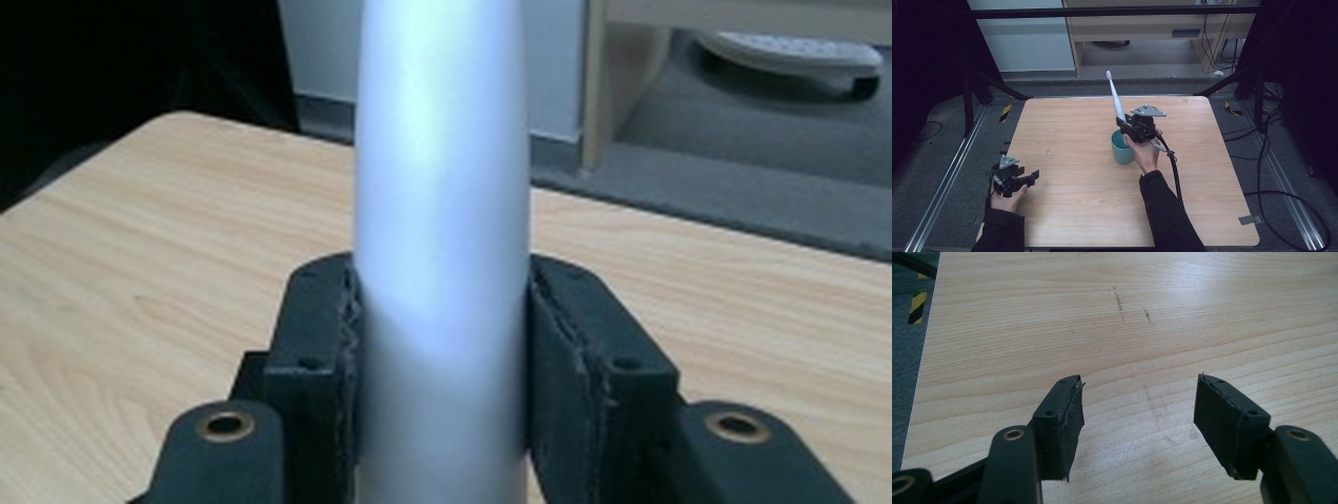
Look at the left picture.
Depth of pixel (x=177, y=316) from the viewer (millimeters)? I'd say 362 millimeters.
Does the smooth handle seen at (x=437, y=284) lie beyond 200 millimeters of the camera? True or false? false
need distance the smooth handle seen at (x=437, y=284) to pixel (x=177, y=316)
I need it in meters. About 0.307 meters.
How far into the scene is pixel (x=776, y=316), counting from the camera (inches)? It's 13.3 inches away.
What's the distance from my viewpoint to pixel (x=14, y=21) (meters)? Looks like 0.991 meters.
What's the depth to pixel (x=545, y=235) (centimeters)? It's 39.7 centimeters away.
